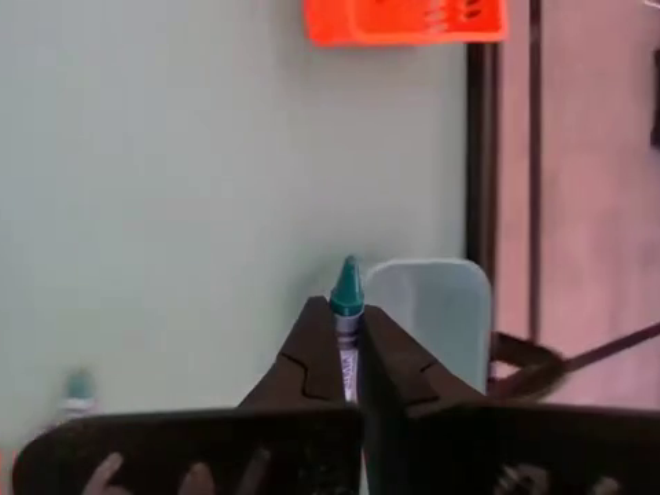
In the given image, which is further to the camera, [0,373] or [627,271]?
[627,271]

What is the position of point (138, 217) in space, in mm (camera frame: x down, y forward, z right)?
(-15, 217, -95)

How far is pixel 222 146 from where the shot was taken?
0.238 metres

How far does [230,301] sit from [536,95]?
1.756 meters

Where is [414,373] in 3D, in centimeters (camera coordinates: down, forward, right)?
(2.0, 7.2, 1.3)

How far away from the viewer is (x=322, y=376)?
7.0 cm

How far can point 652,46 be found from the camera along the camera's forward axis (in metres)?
2.113

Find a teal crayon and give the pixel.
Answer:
[345, 292]

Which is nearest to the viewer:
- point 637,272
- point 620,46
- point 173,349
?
point 173,349

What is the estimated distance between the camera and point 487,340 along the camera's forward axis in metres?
0.276

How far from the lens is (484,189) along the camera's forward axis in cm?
34.1

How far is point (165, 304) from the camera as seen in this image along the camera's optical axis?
0.227 meters

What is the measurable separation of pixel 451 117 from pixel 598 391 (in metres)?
2.275

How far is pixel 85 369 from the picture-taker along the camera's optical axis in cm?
20.8

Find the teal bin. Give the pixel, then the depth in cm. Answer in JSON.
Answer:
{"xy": [433, 315], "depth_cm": 27.3}

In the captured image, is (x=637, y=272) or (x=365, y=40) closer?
(x=365, y=40)

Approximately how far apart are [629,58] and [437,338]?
231.1cm

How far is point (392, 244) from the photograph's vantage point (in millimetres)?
309

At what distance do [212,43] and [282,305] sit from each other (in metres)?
0.150
